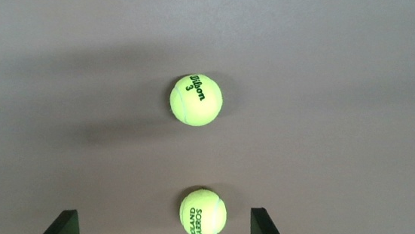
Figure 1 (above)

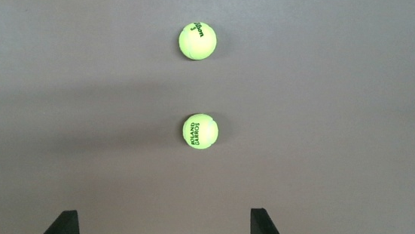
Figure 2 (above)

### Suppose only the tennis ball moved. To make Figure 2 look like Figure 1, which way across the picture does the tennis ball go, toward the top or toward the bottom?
Toward the bottom

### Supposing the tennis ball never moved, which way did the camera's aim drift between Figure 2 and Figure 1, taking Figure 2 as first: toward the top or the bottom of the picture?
The top

